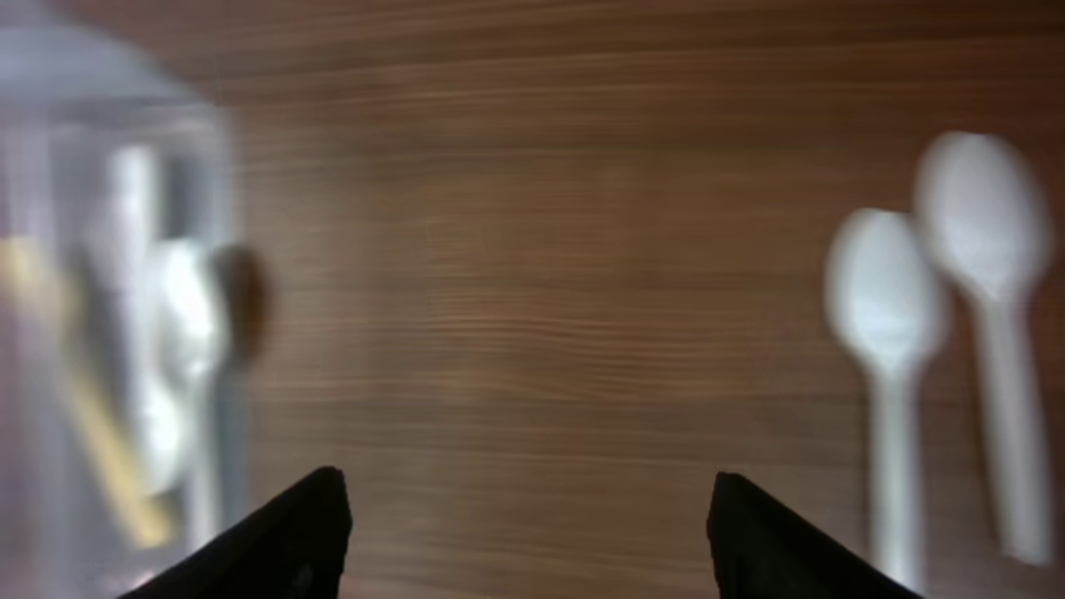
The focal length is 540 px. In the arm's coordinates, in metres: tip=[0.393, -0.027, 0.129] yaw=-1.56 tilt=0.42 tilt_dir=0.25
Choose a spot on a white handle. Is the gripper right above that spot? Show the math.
White handle: at (1019, 458)
Where the gripper would land: (562, 373)
Error right in the picture ≈ 0.179 m
Error up in the picture ≈ -0.028 m
Picture right, in the arm's axes = (cos(yaw), sin(yaw)) = (cos(-1.56), sin(-1.56)) = (0.011, -1.000)
Picture up, in the arm's axes = (-sin(yaw), cos(yaw)) = (1.000, 0.011)
Move = error right × picture right + error up × picture up = 0.179 × (0.011, -1.000) + (-0.028) × (1.000, 0.011) = (-0.026, -0.179) m
New position = tip + move = (0.393, -0.027) + (-0.026, -0.179) = (0.367, -0.206) m
Length of the move = √((-0.026)² + (-0.179)²) = 0.181 m
Lined up (within 0.02 m)? 0.181 ≥ 0.02, so no
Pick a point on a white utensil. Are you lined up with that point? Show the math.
White utensil: at (982, 210)
Where the gripper would land: (562, 373)
Error right in the picture ≈ 0.163 m
Error up in the picture ≈ 0.069 m
Picture right, in the arm's axes = (cos(yaw), sin(yaw)) = (cos(-1.56), sin(-1.56)) = (0.011, -1.000)
Picture up, in the arm's axes = (-sin(yaw), cos(yaw)) = (1.000, 0.011)
Move = error right × picture right + error up × picture up = 0.163 × (0.011, -1.000) + 0.069 × (1.000, 0.011) = (0.071, -0.162) m
New position = tip + move = (0.393, -0.027) + (0.071, -0.162) = (0.464, -0.189) m
Length of the move = √(0.071² + (-0.162)²) = 0.177 m
Lined up (within 0.02 m)? 0.177 ≥ 0.02, so no
